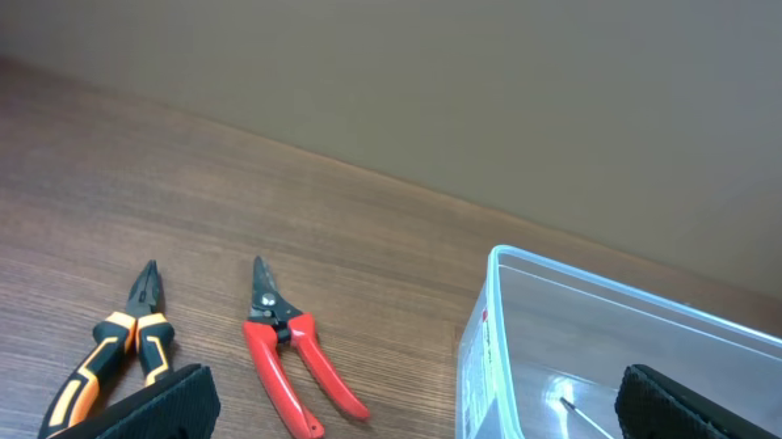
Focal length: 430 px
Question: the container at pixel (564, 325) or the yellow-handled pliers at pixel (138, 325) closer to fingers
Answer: the yellow-handled pliers

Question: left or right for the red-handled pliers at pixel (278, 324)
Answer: left

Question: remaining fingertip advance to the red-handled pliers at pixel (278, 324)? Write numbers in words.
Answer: eighteen centimetres

